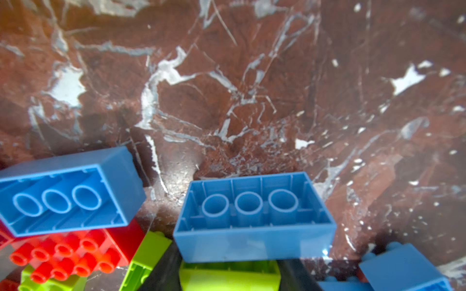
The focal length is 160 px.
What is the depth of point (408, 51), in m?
0.07
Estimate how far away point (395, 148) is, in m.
0.08
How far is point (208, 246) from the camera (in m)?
0.07
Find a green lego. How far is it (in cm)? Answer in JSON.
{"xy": [154, 246], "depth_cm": 9.9}
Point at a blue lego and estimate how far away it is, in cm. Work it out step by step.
Position in the image: (251, 232)
Opposite edges: (176, 223), (329, 213)
Span in pixels = sqrt((329 - 176)**2 + (223 - 213)**2) = 153 px
Physical span ~ 6.0 cm
Depth = focal length * physical span / span in pixels = 160 * 6.0 / 153 = 6.3 cm
